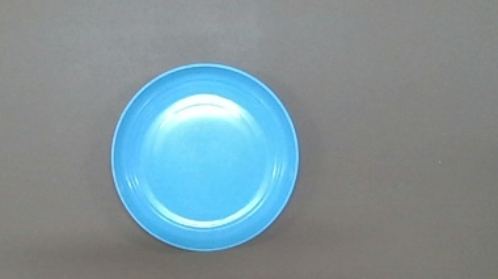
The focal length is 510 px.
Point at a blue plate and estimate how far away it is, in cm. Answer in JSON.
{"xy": [205, 157], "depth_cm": 55.3}
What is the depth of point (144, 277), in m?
0.579
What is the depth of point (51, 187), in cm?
56.2
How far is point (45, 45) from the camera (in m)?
0.538
